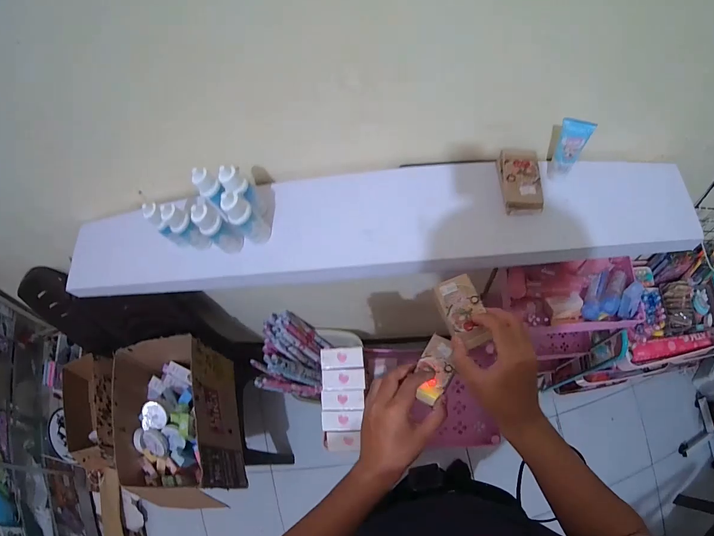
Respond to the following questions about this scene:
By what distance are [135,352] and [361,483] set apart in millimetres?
862

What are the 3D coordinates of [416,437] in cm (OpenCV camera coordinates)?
(6.5, 20.5, 40.6)

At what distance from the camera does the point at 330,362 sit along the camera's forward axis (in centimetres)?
55.7

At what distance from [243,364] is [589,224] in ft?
4.697

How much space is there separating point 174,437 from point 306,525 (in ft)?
2.140

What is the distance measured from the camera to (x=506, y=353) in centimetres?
37.1

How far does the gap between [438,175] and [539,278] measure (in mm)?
309

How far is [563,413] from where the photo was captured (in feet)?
4.059

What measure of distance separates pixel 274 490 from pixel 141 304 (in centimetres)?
83.8

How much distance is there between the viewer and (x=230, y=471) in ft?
2.701

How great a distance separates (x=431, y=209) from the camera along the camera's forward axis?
0.493 meters

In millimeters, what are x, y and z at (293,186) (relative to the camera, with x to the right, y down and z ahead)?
(-103, -126, 567)

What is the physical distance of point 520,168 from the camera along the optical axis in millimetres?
449

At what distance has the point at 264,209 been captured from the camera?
535 millimetres

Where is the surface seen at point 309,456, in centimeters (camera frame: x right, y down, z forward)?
(-21.4, 72.9, 130.5)

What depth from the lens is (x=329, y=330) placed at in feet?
4.098

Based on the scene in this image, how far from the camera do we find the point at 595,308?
58.5cm

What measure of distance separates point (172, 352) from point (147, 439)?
0.306 m
